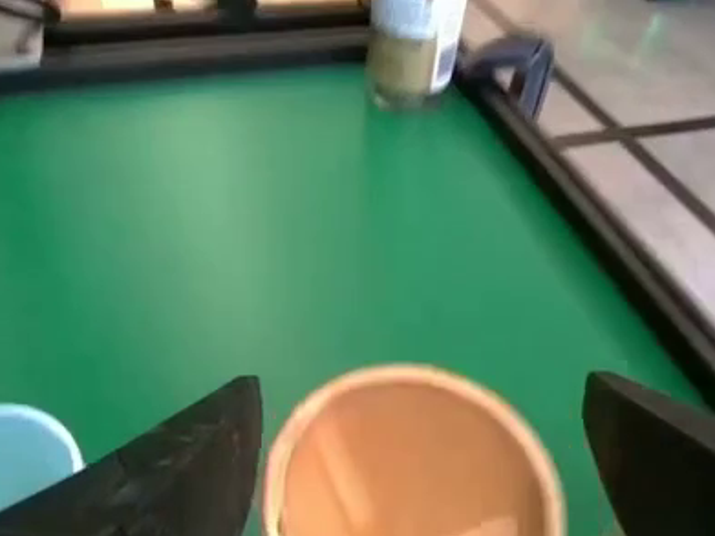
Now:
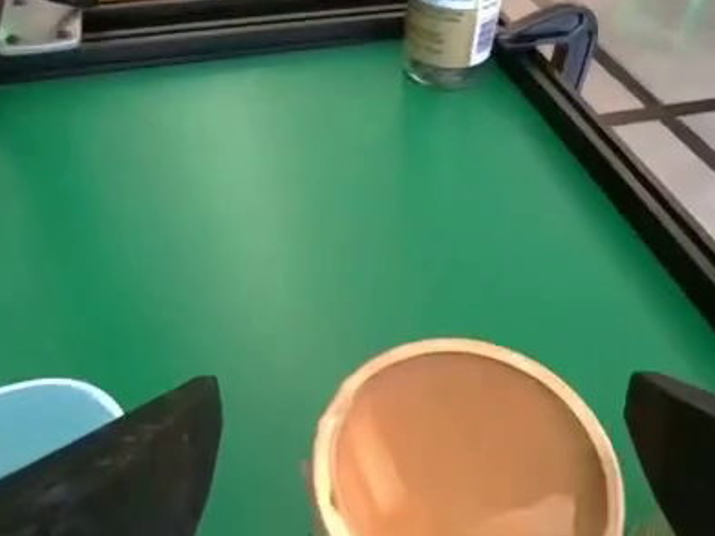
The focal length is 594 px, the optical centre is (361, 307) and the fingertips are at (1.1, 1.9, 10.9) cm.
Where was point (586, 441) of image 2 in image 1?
[528, 467]
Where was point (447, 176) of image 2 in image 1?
[408, 198]
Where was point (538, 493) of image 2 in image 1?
[483, 516]
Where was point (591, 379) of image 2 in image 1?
[544, 400]
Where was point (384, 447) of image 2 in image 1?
[332, 475]
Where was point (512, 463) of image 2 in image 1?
[458, 489]
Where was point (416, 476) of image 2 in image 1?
[363, 504]
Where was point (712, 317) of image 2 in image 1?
[656, 338]
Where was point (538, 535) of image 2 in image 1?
out of view
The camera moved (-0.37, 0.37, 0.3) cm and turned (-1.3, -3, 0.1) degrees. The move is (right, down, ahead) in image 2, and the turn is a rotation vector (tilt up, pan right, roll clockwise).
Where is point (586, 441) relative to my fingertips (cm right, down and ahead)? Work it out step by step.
Match in image 1: (528, 467)
Lens distortion: small
Without the rotation = (528, 467) rotated by (1.3, 3, -0.1) degrees = (561, 455)
Parallax in x = 561 - 586 = -25 px
Pixels from centre = 561 - 361 = 200 px
Depth = (focal length · move right - pixels from centre · move ahead) / parallax = (594 · (-0.37) - 200 · 0.3) / (-25) = (-219.78 - 60) / (-25) = -279.78 / (-25) = 11.2 cm
Right of the camera = (x - centre x) · depth / focal length = (586 - 361) · 11.2 / 594 = 4.2 cm
Down from the camera = (y - centre y) · depth / focal length = (441 - 307) · 11.2 / 594 = 2.5 cm
Offset = (right, down, depth) - fingertips = (4.2, 2.5, 11.2) - (1.1, 1.9, 10.9) = (3.1, 0.6, 0.3) cm
Between the fingers? maybe
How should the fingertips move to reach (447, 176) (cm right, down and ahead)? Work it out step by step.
Match in image 1: (408, 198)
Lens distortion: small
Without the rotation = (408, 198) rotated by (1.3, 3, -0.1) degrees = (440, 183)
Parallax in x = 440 - 447 = -7 px, too small to triangulate
Depth ≈ 34.7 cm
Right of the camera = (x - centre x) · depth / focal length = (447 - 361) · 34.7 / 594 = 5.0 cm
Down from the camera = (y - centre y) · depth / focal length = (176 - 307) · 34.7 / 594 = -7.7 cm
Offset = (right, down, depth) - fingertips = (5.0, -7.7, 34.7) - (1.1, 1.9, 10.9) = (3.9, -9.6, 23.8) cm
Between the fingers? no
